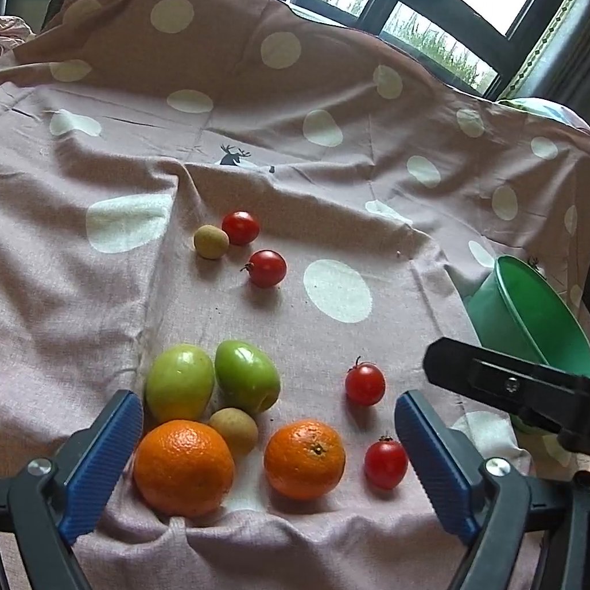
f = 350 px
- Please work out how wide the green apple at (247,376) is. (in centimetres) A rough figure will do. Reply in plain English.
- The green apple at (247,376) is approximately 3 cm in width.
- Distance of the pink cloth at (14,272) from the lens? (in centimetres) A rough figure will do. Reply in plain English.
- The pink cloth at (14,272) sits 18 cm from the camera.
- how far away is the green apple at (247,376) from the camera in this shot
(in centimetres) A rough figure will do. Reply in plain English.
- The z-distance from the camera to the green apple at (247,376) is 18 cm.
